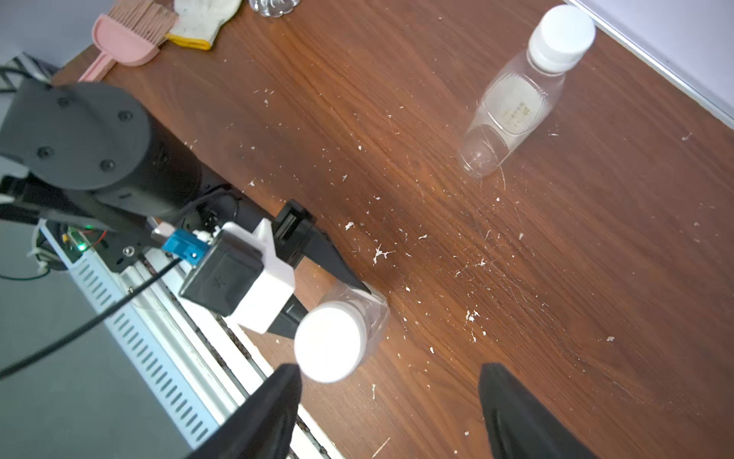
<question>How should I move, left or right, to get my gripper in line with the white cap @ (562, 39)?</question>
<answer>right</answer>
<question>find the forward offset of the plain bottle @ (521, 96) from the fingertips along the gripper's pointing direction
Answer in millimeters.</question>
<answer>approx. 198 mm</answer>
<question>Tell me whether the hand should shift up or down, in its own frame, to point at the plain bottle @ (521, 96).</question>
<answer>up</answer>
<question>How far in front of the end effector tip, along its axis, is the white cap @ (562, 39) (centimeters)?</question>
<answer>approx. 17.1 cm</answer>
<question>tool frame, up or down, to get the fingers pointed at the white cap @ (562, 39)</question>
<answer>up</answer>
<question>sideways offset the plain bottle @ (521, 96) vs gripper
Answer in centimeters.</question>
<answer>right by 12.6 cm</answer>
